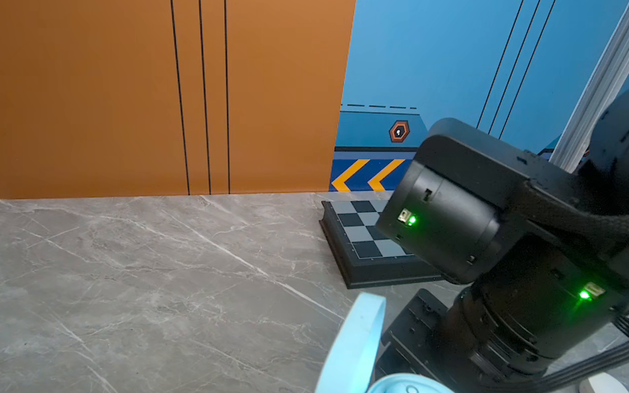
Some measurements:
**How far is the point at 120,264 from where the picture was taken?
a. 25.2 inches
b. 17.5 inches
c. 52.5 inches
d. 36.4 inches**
b. 17.5 inches

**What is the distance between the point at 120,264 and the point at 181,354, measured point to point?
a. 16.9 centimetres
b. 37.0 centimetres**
a. 16.9 centimetres

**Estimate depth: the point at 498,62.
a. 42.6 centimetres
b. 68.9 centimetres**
b. 68.9 centimetres

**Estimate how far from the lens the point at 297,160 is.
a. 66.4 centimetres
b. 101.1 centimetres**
a. 66.4 centimetres

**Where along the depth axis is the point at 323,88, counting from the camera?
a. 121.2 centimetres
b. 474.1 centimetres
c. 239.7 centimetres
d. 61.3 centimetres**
d. 61.3 centimetres

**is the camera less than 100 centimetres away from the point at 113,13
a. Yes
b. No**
a. Yes

